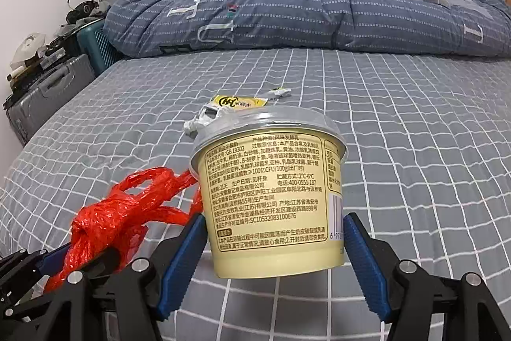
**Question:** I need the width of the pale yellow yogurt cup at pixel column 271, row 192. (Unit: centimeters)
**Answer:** A grasp on the pale yellow yogurt cup at pixel column 271, row 192 requires a jaw opening of about 6.5 centimeters.

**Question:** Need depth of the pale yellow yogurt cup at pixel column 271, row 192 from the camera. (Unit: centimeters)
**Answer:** The depth of the pale yellow yogurt cup at pixel column 271, row 192 is 9.5 centimeters.

